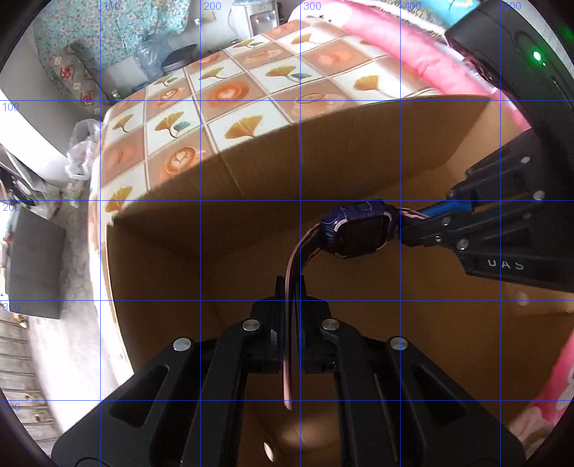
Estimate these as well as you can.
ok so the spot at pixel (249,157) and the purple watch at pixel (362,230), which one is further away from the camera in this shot the purple watch at pixel (362,230)
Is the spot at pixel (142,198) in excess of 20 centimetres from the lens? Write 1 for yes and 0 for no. 0
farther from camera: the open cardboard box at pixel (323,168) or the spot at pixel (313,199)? the spot at pixel (313,199)
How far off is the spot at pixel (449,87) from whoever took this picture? ~23.6 centimetres
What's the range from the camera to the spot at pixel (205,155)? ~22.9 centimetres
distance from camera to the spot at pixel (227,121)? ~24.6 centimetres
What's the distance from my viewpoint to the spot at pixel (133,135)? ~26.1 centimetres
